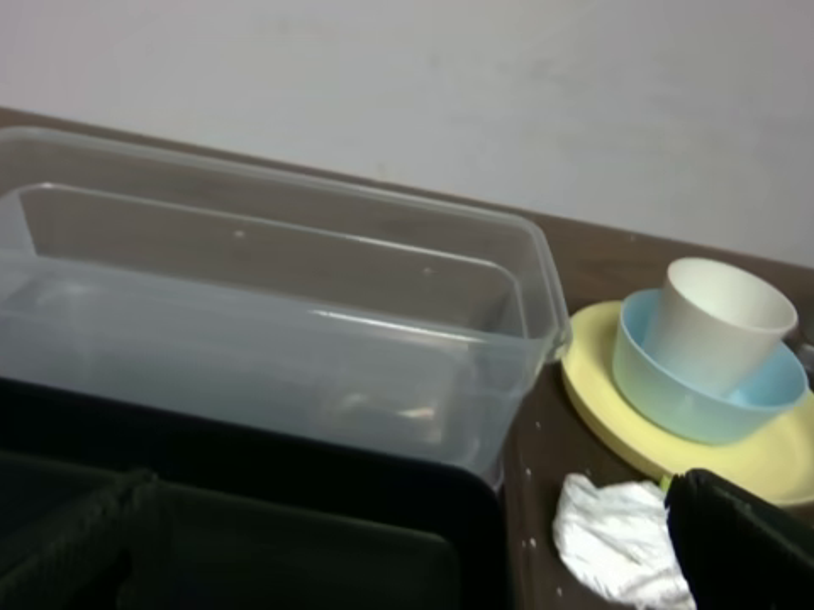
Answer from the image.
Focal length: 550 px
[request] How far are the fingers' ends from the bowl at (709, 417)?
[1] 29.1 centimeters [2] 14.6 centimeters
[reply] 1
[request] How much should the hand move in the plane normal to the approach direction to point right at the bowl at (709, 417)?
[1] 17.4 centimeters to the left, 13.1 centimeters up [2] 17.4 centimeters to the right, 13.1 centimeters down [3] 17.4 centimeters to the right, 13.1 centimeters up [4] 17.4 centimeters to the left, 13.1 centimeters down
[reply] 2
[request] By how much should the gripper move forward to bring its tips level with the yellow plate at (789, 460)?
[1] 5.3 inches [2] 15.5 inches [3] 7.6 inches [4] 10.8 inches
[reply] 3
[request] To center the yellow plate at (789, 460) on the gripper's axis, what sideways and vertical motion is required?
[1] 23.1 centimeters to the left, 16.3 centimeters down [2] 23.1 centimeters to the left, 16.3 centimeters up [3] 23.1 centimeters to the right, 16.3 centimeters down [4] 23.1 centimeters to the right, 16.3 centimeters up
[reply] 3
